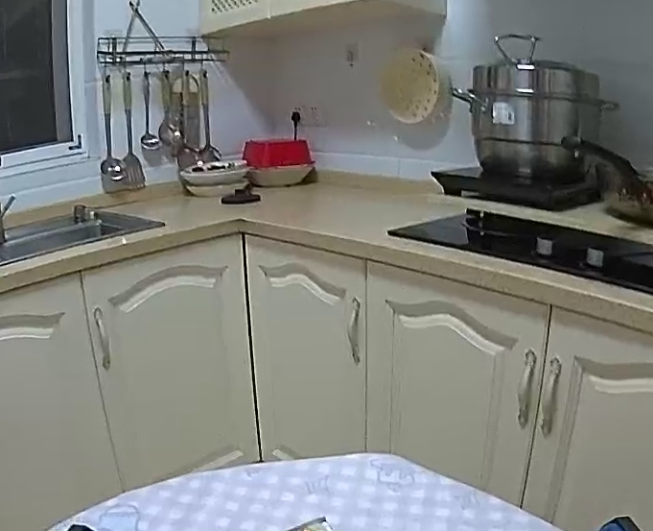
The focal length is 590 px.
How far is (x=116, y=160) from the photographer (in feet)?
5.847

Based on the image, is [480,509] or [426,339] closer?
[480,509]

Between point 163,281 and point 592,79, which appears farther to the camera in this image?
point 163,281

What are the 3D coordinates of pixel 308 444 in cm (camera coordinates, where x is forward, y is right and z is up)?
(146.7, -4.8, -45.4)

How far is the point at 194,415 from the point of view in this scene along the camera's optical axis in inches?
57.28

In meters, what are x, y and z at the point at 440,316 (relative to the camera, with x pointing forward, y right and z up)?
(1.082, 0.211, -0.092)

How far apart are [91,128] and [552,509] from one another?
1.665 meters

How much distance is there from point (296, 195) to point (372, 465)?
50.97 inches

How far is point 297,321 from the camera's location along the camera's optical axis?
1.387 metres

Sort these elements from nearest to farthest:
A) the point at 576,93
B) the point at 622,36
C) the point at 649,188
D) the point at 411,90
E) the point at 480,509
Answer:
1. the point at 480,509
2. the point at 649,188
3. the point at 576,93
4. the point at 622,36
5. the point at 411,90

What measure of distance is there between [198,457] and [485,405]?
81.8 cm

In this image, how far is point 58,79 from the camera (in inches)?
66.69

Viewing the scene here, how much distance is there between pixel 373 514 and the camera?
0.499 metres

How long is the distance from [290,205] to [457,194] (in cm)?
57.6

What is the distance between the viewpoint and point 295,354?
1.416 m

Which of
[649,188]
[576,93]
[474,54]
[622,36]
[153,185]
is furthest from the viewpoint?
[153,185]

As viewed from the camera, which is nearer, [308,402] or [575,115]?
[575,115]

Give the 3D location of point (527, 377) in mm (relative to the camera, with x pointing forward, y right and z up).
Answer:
(963, 346, -186)

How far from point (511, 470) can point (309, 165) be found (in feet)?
4.149

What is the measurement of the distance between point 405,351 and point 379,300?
0.116 metres

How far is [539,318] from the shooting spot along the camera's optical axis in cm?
92.9

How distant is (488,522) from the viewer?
477 millimetres

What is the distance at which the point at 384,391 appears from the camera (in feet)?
4.019
